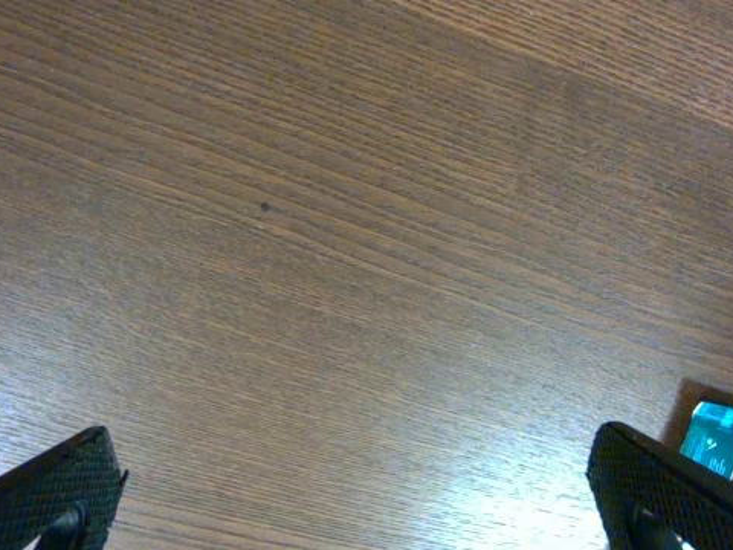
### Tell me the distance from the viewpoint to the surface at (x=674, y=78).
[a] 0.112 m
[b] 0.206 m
b

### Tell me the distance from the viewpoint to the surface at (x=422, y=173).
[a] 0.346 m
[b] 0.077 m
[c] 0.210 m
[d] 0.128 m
c

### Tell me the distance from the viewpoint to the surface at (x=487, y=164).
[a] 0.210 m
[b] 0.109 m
a

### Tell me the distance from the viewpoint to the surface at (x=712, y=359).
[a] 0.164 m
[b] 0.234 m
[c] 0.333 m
b

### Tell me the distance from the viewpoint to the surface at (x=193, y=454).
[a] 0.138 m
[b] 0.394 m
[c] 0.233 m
c

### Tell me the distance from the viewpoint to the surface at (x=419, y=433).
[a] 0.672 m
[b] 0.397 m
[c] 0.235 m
c

